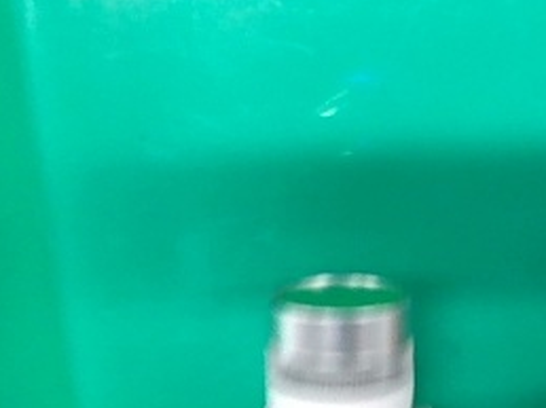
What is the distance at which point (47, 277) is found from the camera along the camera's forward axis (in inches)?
6.95

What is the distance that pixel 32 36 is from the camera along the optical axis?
0.170 meters

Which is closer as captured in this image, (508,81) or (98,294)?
(508,81)

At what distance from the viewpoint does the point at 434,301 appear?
0.556ft

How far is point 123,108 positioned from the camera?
0.171m

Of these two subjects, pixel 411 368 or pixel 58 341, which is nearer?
pixel 411 368

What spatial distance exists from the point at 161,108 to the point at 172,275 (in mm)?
35

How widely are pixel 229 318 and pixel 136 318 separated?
20 mm

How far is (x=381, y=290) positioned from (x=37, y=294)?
0.070 meters

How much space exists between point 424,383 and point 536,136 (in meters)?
0.058

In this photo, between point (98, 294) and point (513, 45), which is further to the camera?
point (98, 294)

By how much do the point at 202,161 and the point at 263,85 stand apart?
0.020 m

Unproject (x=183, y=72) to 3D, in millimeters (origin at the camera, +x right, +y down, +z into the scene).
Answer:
(-17, -26, 168)

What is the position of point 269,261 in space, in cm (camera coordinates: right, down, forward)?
(0.0, 1.2, 17.3)

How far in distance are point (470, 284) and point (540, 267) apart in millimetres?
15

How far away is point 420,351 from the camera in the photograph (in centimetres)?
17.2

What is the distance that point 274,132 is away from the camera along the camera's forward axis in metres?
0.167

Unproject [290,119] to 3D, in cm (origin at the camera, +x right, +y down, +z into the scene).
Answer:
(0.4, -1.7, 16.7)

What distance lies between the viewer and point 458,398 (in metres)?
0.173

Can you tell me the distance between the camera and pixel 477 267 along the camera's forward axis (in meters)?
0.167

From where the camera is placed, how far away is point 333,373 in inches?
5.83
